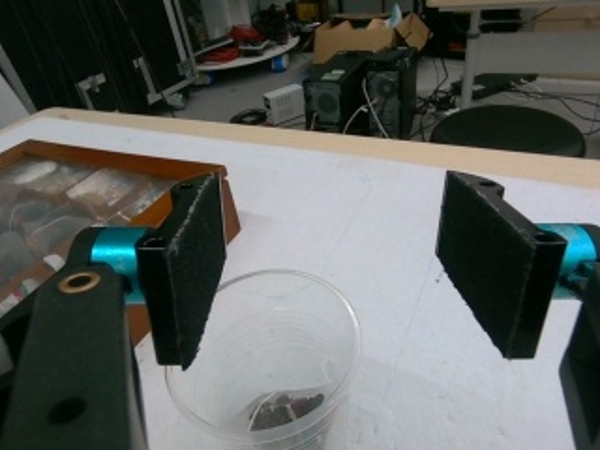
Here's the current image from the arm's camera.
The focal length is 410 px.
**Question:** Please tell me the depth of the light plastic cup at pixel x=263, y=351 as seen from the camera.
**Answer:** Its depth is about 0.185 m.

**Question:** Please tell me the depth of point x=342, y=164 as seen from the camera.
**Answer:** Its depth is about 0.417 m.

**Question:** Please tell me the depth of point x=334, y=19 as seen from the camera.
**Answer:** Its depth is about 2.655 m.

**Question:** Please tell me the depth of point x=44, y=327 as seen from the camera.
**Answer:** Its depth is about 0.061 m.

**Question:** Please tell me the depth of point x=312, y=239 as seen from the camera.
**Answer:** Its depth is about 0.329 m.

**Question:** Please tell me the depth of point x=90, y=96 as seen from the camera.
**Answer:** Its depth is about 1.684 m.

